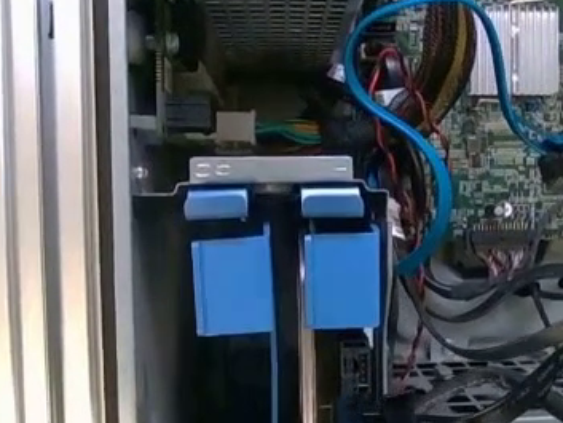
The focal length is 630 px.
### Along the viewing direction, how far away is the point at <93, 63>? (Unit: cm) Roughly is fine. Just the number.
32

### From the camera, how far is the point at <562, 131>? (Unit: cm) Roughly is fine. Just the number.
31

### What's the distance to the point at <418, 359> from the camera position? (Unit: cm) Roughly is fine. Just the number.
31

